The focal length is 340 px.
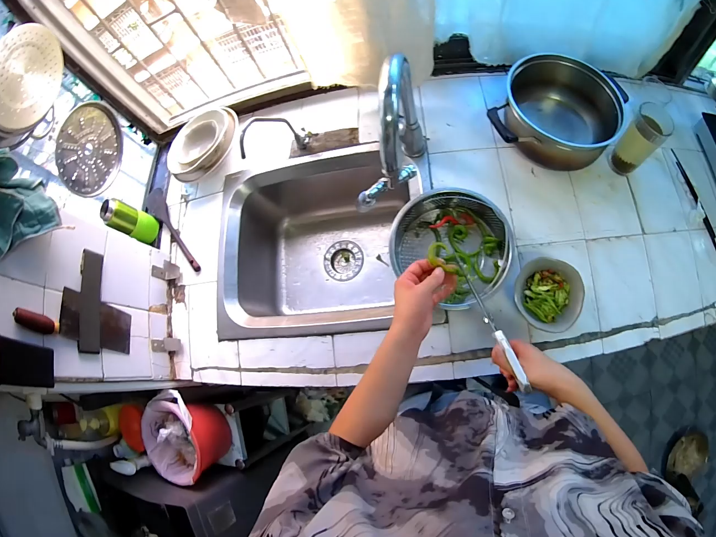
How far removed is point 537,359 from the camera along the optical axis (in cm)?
40.7

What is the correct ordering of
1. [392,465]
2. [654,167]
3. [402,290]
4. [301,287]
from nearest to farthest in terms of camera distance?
[392,465], [402,290], [654,167], [301,287]

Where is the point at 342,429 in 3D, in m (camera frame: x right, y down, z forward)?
(-0.027, 0.206, 0.409)

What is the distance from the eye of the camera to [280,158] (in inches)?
31.00

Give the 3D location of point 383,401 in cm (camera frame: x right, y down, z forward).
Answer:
(2.8, 17.0, 41.5)

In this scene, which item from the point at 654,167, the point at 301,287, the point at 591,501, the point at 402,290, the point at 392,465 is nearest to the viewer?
the point at 591,501

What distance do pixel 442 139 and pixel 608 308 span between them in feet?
1.670

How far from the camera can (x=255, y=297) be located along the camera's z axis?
0.814 meters

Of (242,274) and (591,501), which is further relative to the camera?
(242,274)

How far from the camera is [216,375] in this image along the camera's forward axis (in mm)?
707

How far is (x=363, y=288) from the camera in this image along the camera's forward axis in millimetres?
907

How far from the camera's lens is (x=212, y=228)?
2.595 ft

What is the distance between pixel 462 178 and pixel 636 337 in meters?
0.498

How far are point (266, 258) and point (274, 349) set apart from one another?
0.292 meters

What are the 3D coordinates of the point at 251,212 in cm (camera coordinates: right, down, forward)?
(-27.1, -13.8, 82.1)

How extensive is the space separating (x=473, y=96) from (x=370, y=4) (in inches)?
14.18

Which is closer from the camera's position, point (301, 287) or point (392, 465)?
point (392, 465)

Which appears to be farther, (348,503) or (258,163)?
(258,163)

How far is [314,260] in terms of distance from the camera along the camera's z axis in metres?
0.945

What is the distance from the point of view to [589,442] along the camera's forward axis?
11.48 inches

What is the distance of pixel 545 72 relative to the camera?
2.067 ft

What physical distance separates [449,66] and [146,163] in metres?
1.336

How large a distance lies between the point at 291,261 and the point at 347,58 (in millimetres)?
563
